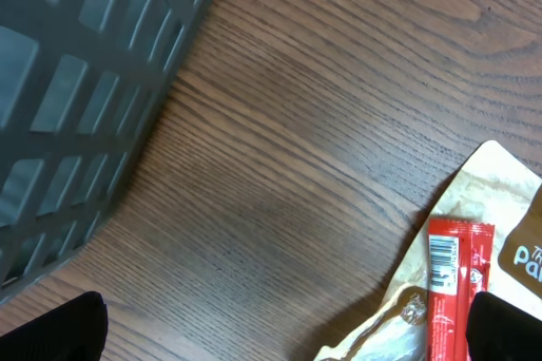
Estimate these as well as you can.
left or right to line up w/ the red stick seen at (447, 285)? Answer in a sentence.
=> To line up with the red stick seen at (447, 285), the gripper must shift right.
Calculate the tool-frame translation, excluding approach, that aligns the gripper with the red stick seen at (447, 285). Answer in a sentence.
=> To center the red stick seen at (447, 285) on the tool axis, the gripper moves 10 cm right and 6 cm down.
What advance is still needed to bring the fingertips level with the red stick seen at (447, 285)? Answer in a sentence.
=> Counting only the direction the gripper points, the red stick seen at (447, 285) is ahead of the jaw tips by 8 cm.
